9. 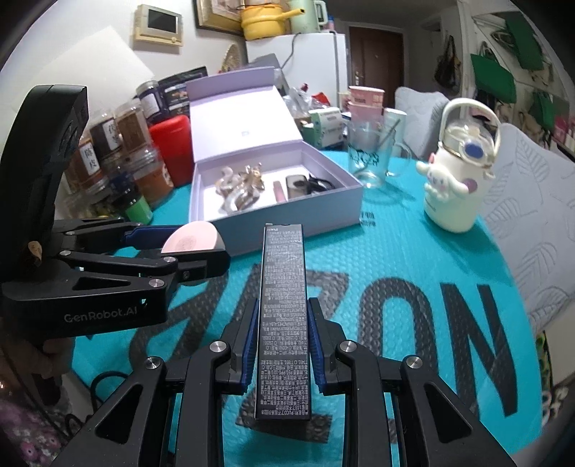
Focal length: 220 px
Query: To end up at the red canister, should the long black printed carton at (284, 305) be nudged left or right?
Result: Left
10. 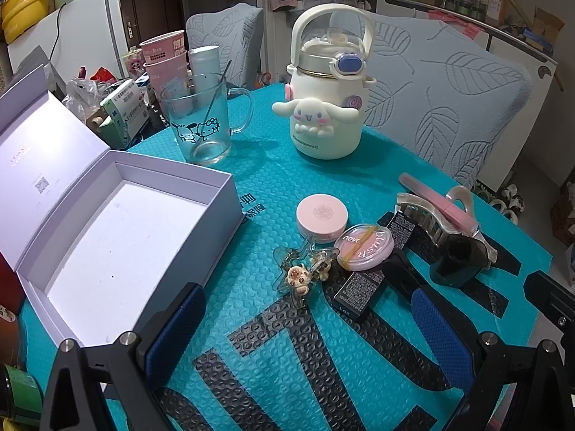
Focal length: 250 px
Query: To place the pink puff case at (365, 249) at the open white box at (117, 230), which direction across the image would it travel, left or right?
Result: Left
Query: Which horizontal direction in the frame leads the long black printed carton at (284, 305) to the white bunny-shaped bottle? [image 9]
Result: Right
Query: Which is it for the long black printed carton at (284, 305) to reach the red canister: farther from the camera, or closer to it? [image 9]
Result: Farther
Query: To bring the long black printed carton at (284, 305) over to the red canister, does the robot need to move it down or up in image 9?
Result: Up
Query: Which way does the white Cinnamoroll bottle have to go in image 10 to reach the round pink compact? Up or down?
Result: Down
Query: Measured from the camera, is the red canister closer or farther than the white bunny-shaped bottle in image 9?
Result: Farther
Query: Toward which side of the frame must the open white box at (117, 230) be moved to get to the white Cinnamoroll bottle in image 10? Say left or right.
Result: Right
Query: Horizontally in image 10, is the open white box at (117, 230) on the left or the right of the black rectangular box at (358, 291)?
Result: Left
